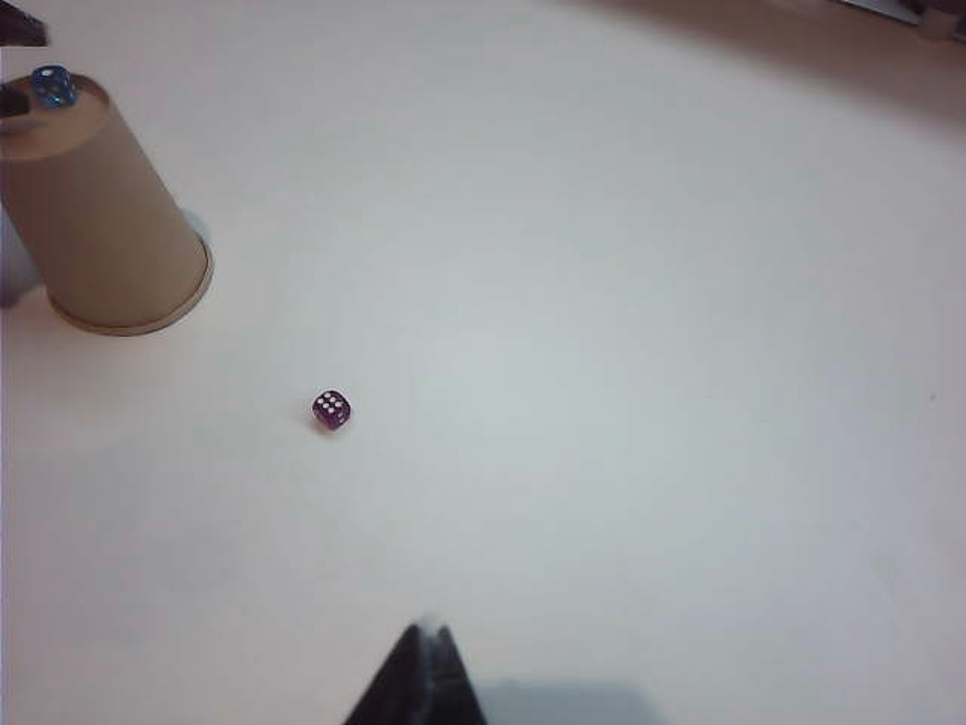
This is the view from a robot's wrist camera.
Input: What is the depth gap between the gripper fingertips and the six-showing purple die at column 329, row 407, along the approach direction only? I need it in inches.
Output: Roughly 6.9 inches
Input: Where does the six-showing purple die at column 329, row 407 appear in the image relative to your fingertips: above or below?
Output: Above
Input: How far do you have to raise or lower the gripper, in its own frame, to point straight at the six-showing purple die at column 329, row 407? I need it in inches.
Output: 3.4 inches down
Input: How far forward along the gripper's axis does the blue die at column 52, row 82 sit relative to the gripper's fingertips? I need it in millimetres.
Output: Roughly 216 millimetres
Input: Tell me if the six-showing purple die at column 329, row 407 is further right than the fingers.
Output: Nope
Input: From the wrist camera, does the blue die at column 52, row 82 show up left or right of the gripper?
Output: Left
